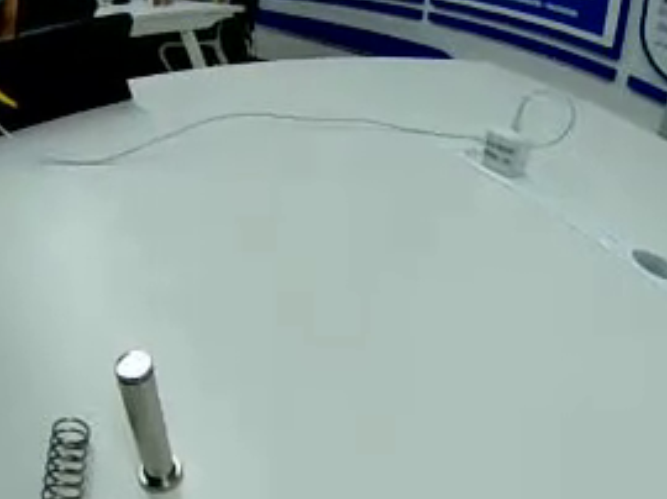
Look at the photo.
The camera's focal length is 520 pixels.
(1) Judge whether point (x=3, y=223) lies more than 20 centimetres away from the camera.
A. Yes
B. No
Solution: A. Yes
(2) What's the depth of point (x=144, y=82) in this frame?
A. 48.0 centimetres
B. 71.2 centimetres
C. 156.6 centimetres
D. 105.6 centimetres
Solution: B. 71.2 centimetres
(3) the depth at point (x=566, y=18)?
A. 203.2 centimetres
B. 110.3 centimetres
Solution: A. 203.2 centimetres
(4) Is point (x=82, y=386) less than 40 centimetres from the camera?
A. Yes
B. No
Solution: A. Yes
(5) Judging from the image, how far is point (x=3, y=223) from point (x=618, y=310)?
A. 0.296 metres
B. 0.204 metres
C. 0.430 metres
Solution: C. 0.430 metres
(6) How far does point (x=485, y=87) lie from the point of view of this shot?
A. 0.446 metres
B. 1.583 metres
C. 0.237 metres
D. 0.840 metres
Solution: D. 0.840 metres
